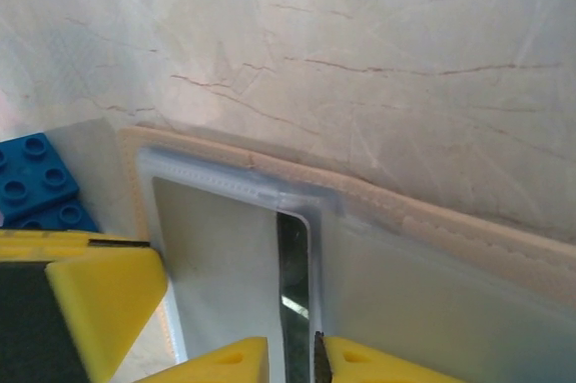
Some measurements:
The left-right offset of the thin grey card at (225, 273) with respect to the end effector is 18 millimetres left.
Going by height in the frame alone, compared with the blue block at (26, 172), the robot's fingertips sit lower.
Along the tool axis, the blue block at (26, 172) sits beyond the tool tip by 88 millimetres.
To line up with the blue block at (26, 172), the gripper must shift left.
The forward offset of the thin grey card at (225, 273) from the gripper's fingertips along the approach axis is 22 millimetres.
